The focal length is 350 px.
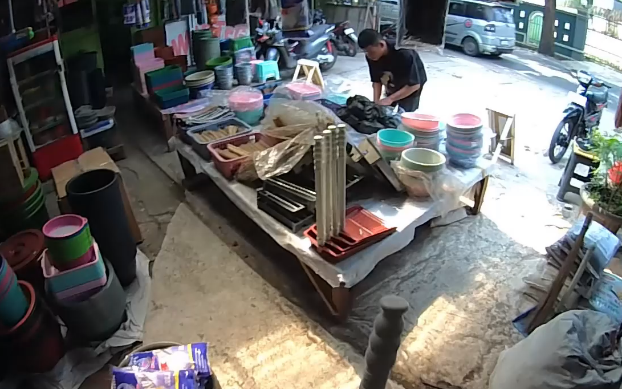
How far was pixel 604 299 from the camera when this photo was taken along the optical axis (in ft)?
4.670

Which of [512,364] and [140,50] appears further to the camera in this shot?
[140,50]

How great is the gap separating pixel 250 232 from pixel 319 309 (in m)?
0.777

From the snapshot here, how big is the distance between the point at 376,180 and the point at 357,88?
1539 millimetres

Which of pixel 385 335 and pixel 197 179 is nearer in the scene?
pixel 385 335

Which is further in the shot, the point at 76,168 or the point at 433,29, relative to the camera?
the point at 76,168

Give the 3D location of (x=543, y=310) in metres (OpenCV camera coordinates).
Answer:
(1.204, 0.613, 1.467)

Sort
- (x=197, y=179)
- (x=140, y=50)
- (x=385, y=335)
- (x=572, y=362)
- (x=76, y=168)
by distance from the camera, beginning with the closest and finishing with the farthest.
(x=385, y=335)
(x=572, y=362)
(x=76, y=168)
(x=197, y=179)
(x=140, y=50)

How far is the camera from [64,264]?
1.269 metres

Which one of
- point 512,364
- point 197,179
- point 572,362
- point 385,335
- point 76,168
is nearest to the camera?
point 385,335

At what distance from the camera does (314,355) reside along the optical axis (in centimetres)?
153.0

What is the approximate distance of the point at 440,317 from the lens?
1.625m

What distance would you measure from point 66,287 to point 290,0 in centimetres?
177.3

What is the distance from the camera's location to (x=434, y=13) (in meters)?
1.075

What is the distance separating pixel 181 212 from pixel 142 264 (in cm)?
61.9

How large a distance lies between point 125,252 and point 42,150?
69.84 inches

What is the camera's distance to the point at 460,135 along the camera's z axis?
6.608ft

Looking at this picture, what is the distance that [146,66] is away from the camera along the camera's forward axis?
3401 mm

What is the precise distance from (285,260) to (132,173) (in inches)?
67.53

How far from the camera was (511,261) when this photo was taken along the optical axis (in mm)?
1940

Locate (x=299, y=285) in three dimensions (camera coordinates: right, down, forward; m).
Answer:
(-0.068, 0.509, 1.931)

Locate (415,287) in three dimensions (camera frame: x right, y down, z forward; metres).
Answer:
(0.564, 0.505, 1.802)

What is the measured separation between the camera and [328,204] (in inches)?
56.44
